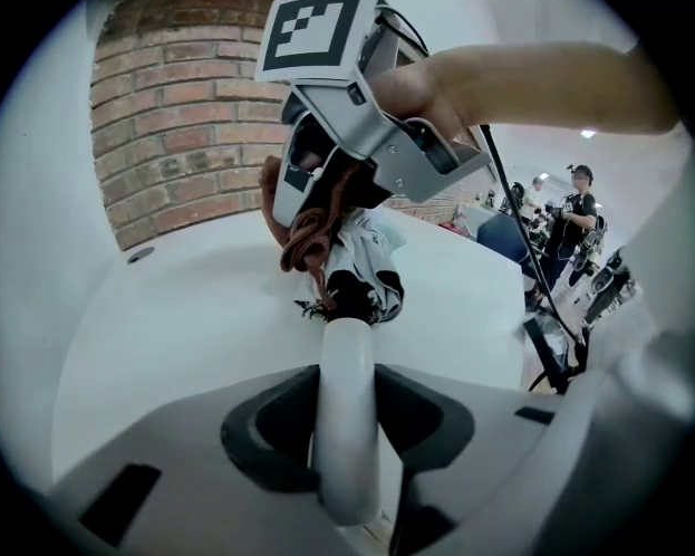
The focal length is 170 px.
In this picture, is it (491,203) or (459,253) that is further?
(491,203)

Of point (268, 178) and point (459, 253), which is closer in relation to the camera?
point (268, 178)

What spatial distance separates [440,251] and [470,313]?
16.4 centimetres

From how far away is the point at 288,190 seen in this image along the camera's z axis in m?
0.128

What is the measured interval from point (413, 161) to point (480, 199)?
120.55 inches

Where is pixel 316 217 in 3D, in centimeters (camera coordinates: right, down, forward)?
(-2.7, -5.2, 14.0)

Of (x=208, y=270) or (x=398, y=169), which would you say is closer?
(x=398, y=169)

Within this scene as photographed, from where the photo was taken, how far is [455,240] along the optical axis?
372mm

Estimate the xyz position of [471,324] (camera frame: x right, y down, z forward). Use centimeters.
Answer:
(13.9, 5.1, 16.2)

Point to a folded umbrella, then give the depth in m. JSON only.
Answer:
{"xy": [365, 287], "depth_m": 0.130}

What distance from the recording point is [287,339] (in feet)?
0.457

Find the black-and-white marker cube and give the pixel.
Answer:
(314, 32)

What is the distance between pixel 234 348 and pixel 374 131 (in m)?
0.189

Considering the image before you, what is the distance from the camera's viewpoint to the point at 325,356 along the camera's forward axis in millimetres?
106

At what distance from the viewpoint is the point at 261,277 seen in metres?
0.205

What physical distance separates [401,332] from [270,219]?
17.5 centimetres

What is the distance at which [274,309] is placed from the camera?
0.166 m

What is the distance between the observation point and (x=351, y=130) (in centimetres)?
7.8

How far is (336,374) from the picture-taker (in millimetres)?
98
